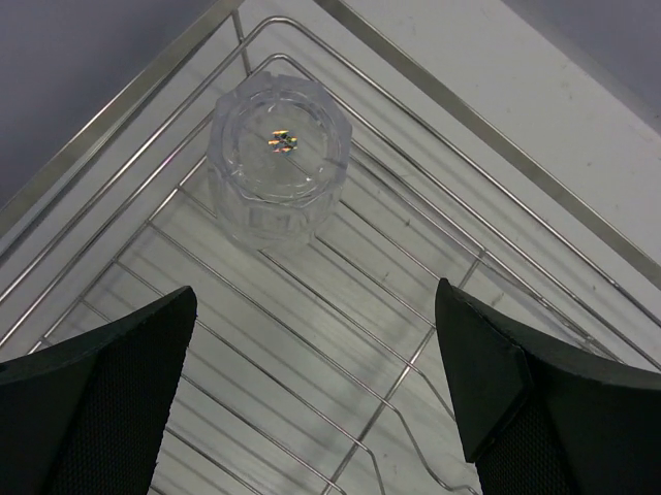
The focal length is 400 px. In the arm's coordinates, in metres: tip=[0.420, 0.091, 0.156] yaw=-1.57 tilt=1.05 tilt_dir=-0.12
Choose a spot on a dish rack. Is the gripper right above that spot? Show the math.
Dish rack: pixel (313, 391)
Going straight down, the gripper lands at: (283, 323)
Gap right in the picture: about 0.022 m
Gap up in the picture: about -0.046 m
Picture right, in the arm's axes = (cos(yaw), sin(yaw)) = (cos(-1.57), sin(-1.57)) = (0.001, -1.000)
Picture up, in the arm's axes = (-sin(yaw), cos(yaw)) = (1.000, 0.001)
Move = gap right * picture right + gap up * picture up = 0.022 * (0.001, -1.000) + (-0.046) * (1.000, 0.001) = (-0.046, -0.022) m
Target = tip + move = (0.420, 0.091) + (-0.046, -0.022) = (0.374, 0.069) m
Distance to move = sqrt((-0.046)^2 + (-0.022)^2) = 0.051 m
Lined up (within 0.02 m)? 0.051 >= 0.02, so no
